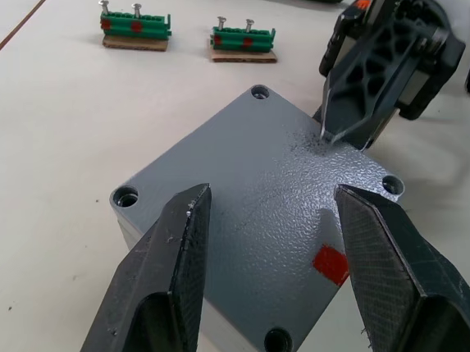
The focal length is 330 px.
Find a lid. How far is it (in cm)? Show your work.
Pixel: (258, 219)
Endpoints: (157, 159), (340, 287)
Size in the image = √((340 - 157)² + (287 - 159)²) = 223 px
True size ≈ 7.0 cm
Depth = focal length × true size / size in the image = 330 × 7.0 / 223 = 10.4 cm
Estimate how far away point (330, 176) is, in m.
0.118
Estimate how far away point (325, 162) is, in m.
0.121
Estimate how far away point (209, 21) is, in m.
0.265
